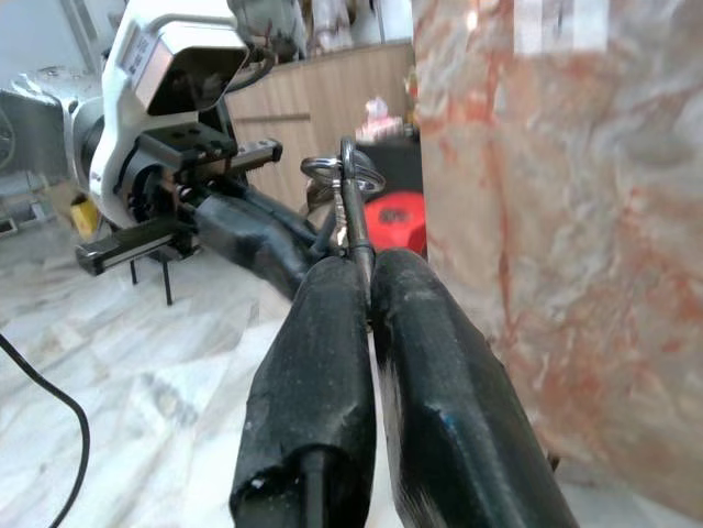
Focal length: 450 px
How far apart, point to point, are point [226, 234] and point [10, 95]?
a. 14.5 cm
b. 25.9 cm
a
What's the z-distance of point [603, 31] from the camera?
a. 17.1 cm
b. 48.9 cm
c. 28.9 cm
b
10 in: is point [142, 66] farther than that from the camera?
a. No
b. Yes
a
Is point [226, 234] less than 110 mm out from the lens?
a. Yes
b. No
b
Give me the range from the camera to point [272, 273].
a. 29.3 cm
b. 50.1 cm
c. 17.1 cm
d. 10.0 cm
c
